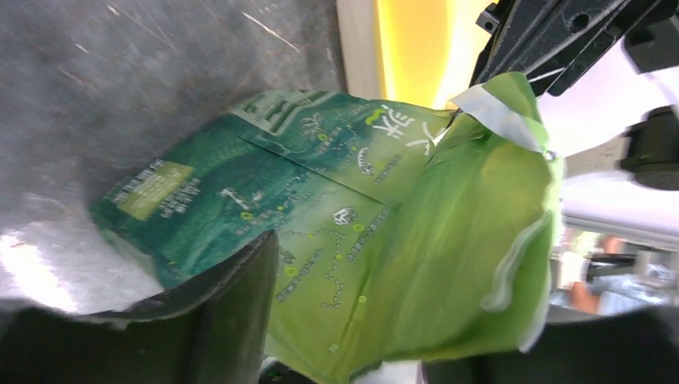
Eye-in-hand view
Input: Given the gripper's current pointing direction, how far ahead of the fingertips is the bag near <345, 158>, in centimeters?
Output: The bag near <345, 158> is 7.5 cm ahead.
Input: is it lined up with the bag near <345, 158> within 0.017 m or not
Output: no
